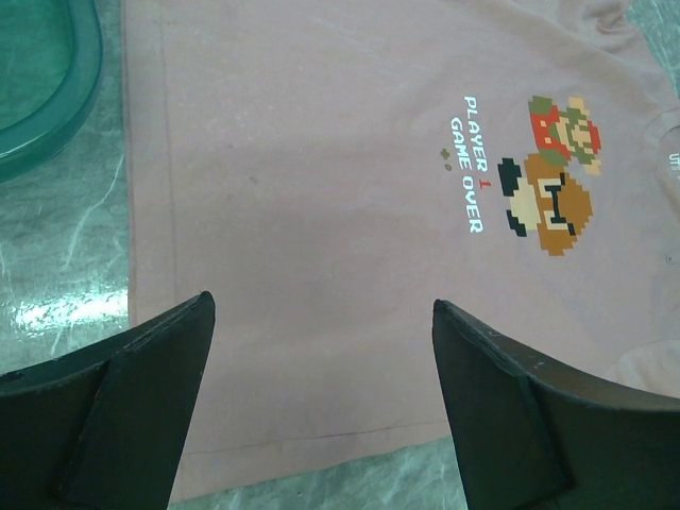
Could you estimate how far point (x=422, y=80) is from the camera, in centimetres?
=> roughly 40.5 cm
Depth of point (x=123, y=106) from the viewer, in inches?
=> roughly 12.2 in
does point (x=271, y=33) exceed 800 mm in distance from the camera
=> no
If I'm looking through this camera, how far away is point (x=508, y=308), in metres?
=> roughly 0.384 m
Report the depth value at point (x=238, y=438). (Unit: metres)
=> roughly 0.289 m
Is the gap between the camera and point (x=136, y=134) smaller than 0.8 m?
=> yes
